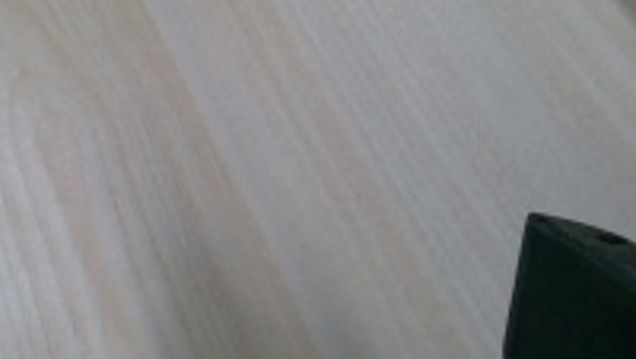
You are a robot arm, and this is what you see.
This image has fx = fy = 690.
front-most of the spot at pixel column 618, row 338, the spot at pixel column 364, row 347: the spot at pixel column 618, row 338
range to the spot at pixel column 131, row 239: 156 millimetres
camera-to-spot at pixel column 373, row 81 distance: 170 millimetres
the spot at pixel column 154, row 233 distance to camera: 156 millimetres
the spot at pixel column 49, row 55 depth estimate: 171 millimetres
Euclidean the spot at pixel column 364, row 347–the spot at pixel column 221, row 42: 81 millimetres
